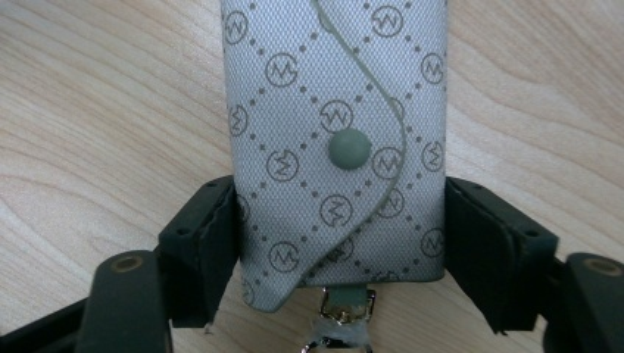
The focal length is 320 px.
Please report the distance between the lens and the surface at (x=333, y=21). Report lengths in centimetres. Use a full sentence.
From the lens, the surface at (x=333, y=21) is about 7.2 centimeters away.

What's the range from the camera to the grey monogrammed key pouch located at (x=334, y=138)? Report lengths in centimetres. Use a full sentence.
The grey monogrammed key pouch located at (x=334, y=138) lies at roughly 7.4 centimeters from the camera.

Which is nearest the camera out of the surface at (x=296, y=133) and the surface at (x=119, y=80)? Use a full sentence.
From the camera's viewpoint, the closer of the surface at (x=296, y=133) and the surface at (x=119, y=80) is the surface at (x=296, y=133).

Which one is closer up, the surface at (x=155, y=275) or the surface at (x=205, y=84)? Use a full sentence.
From the camera's viewpoint, the closer of the surface at (x=155, y=275) and the surface at (x=205, y=84) is the surface at (x=155, y=275).

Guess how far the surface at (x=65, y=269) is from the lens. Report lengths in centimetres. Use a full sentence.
Seen from the camera, the surface at (x=65, y=269) lies at a depth of 11.4 centimeters.

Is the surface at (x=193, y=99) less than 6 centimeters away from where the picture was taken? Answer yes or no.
No.

